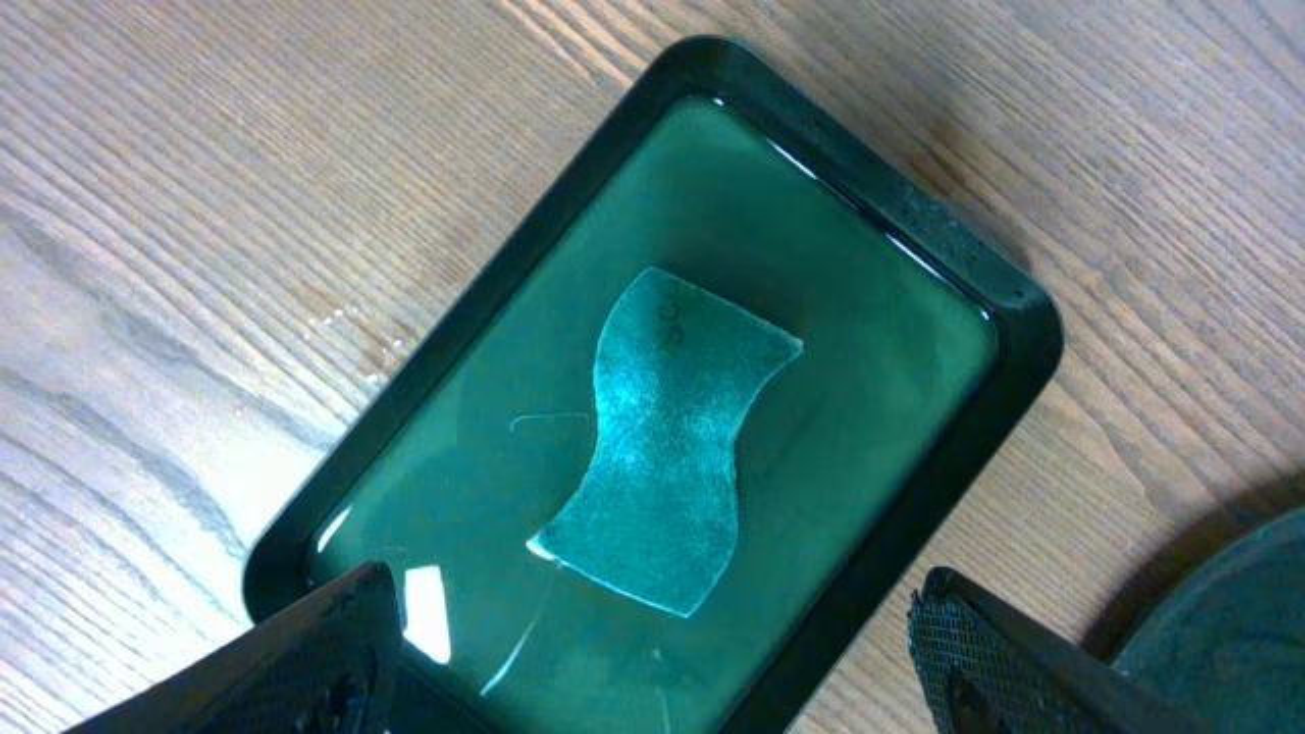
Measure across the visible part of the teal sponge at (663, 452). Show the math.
Real size ≈ 11.6 cm
Opposite edges: (614, 593), (718, 297)
Apparent size = √((718 - 614)² + (593 - 297)²) = 314 px
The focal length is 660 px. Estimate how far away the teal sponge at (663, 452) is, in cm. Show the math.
Depth = focal length × real size / apparent size = 660 × 11.6 / 314 = 24.4 cm
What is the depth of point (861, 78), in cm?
28.6
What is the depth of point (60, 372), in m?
0.265
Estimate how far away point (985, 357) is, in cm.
27.8
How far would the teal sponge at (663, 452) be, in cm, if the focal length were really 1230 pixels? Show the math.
Depth = focal length × real size / apparent size = 1230 × 11.6 / 314 = 45.4 cm
